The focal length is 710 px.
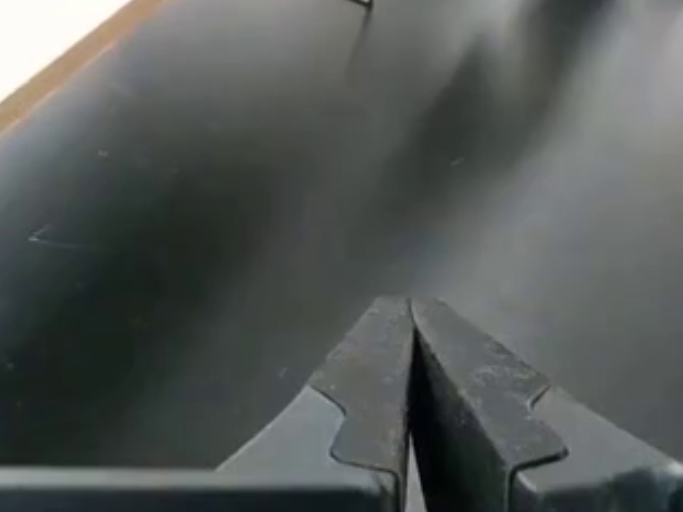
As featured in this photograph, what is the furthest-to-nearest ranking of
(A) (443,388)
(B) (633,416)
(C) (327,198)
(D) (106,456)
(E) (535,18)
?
(E) (535,18) > (C) (327,198) > (B) (633,416) > (D) (106,456) > (A) (443,388)

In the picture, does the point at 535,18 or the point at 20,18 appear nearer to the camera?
the point at 20,18

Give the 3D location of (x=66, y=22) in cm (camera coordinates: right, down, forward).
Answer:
(-8.5, -7.2, 21.5)

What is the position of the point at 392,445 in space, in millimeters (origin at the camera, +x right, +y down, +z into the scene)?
(5, 17, 64)

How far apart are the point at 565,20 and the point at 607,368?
0.277 meters

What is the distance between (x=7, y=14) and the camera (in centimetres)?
21.4

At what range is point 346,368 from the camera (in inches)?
3.13

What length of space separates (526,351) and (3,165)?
284 mm

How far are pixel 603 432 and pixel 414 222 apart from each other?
319 mm

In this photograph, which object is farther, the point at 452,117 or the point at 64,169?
the point at 452,117

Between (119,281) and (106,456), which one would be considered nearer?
(106,456)

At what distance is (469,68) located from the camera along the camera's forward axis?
460mm

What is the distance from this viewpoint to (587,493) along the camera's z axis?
0.166ft

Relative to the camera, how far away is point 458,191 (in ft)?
1.309

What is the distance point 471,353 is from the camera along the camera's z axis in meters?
0.084

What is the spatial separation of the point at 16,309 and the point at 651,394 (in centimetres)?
30.0

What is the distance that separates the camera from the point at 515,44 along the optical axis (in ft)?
1.574

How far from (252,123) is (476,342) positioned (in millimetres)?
339

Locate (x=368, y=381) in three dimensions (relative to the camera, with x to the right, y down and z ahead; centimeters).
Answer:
(0.3, 1.3, 7.6)

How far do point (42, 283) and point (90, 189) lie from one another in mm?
59

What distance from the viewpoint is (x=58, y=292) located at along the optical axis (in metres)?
0.334

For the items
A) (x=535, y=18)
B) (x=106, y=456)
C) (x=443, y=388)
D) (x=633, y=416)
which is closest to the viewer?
(x=443, y=388)

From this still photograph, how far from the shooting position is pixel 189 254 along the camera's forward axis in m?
0.354
